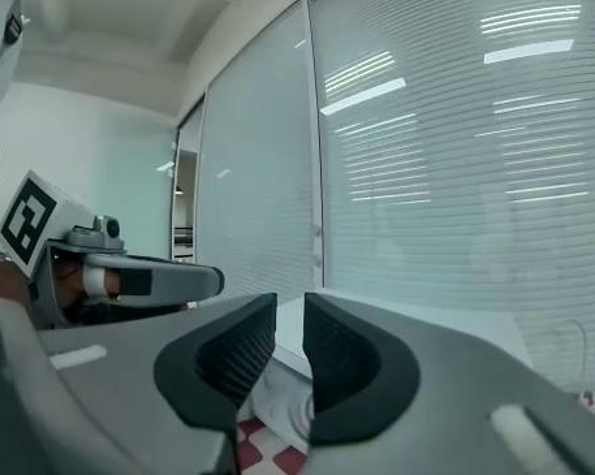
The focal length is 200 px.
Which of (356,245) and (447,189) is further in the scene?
(356,245)

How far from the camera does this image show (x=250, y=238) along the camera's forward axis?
1.062 metres

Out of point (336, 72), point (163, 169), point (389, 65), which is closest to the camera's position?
point (389, 65)

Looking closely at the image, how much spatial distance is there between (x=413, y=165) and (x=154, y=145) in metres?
2.997

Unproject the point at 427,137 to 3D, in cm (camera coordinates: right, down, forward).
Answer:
(38.5, -27.9, 46.3)

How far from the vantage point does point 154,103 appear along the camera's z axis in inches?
79.64

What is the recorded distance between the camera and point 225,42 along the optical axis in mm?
1294

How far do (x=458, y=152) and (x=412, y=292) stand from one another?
41.7 cm

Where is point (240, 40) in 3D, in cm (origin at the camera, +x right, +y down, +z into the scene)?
(-49.4, -162.5, 111.5)

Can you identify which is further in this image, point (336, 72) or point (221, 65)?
point (221, 65)

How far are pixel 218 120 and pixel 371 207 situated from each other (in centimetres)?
142.9

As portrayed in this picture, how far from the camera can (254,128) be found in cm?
100.5

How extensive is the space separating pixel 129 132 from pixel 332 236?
2.927 m

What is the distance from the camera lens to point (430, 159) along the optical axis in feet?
1.540

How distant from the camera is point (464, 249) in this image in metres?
0.434

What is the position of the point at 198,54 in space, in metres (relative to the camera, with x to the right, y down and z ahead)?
(-1.435, -2.533, 1.858)

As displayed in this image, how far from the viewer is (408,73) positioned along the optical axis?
45.9cm

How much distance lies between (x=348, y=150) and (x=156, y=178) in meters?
2.645

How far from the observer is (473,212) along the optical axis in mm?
410

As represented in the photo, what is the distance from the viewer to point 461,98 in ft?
1.229

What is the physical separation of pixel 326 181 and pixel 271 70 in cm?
81.8

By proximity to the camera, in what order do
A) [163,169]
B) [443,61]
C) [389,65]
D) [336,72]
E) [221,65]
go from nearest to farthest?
[443,61] → [389,65] → [336,72] → [221,65] → [163,169]

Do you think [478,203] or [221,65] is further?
[221,65]
